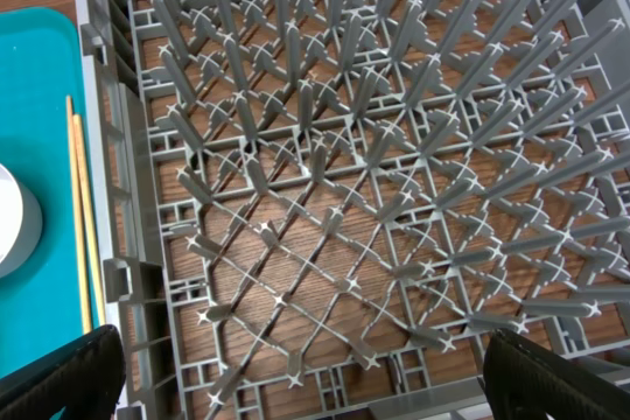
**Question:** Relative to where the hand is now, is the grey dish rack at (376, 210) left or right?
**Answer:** Right!

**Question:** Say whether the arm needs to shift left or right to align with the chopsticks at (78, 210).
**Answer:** It's left for the chopsticks at (78, 210).

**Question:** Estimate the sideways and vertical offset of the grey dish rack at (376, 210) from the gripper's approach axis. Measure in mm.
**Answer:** You'd move 67 mm to the right and 76 mm down.

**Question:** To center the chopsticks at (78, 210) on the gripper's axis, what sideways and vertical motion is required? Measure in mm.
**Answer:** To center the chopsticks at (78, 210) on the tool axis, the gripper moves 216 mm to the left and 80 mm down.

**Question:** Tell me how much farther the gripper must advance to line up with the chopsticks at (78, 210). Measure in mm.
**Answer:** 253 mm more.

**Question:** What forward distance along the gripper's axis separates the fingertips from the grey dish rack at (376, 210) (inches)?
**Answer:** 9.8 in ahead.

